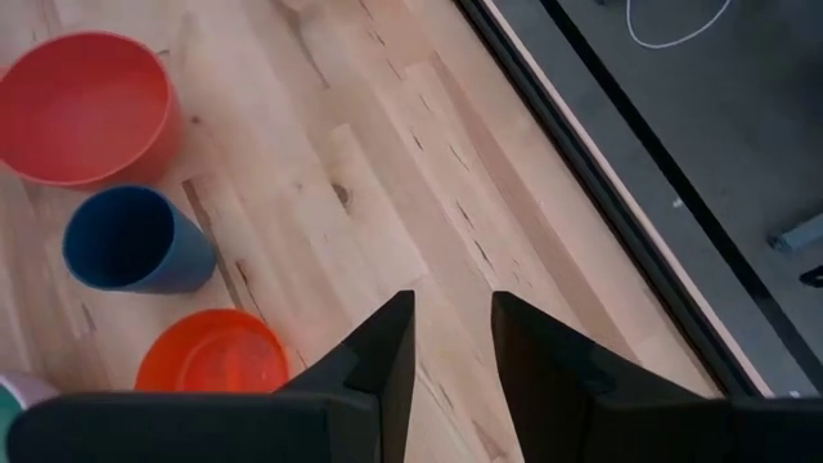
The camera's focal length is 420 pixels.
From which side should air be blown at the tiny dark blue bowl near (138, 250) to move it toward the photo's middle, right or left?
left

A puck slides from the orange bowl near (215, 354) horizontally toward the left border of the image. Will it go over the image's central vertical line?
no

